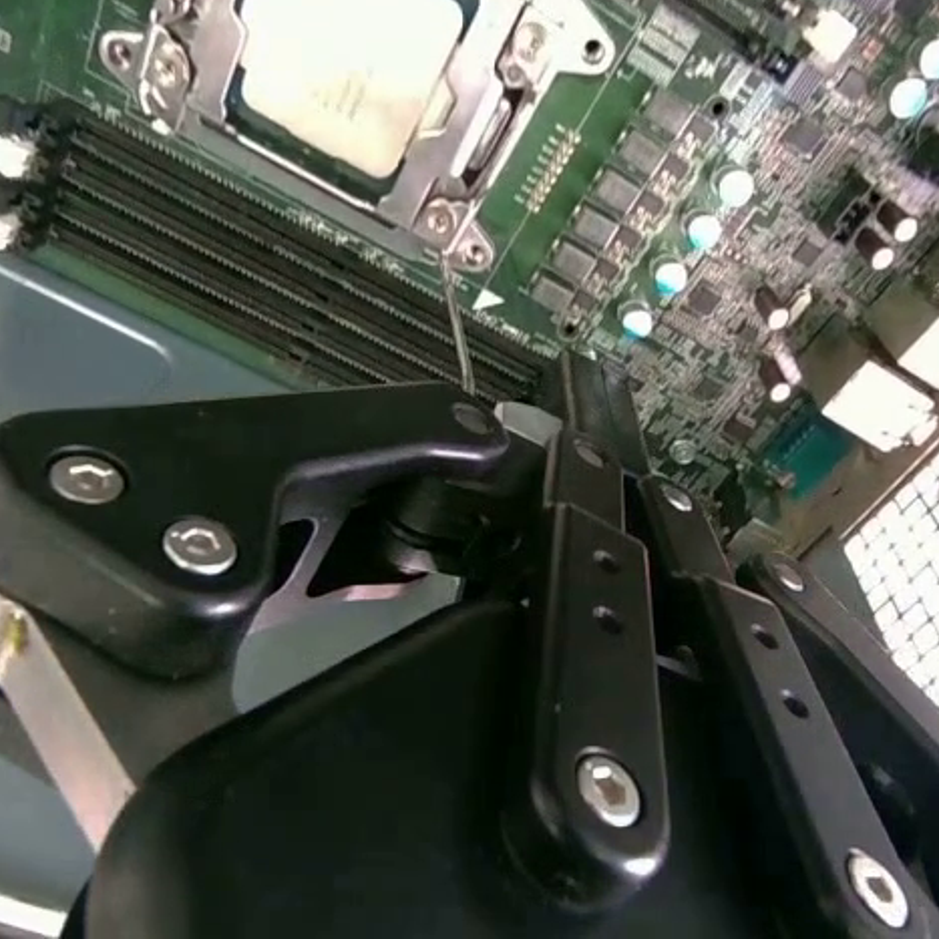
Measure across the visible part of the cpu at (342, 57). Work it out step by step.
Physical size ≈ 4.3 cm
Edges: (245, 13), (427, 97)
Size in pixels = √((427 − 245)² + (97 − 13)²) = 200 px
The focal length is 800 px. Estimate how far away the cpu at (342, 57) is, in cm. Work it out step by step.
Depth = focal length × physical size ÷ size in pixels = 800 × 4.3 ÷ 200 = 17.2 cm
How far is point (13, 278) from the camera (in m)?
0.206
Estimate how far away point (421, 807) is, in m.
0.062
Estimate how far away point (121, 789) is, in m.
0.063
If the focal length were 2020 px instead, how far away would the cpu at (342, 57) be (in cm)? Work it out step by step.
Depth = focal length × physical size ÷ size in pixels = 2020 × 4.3 ÷ 200 = 43.4 cm
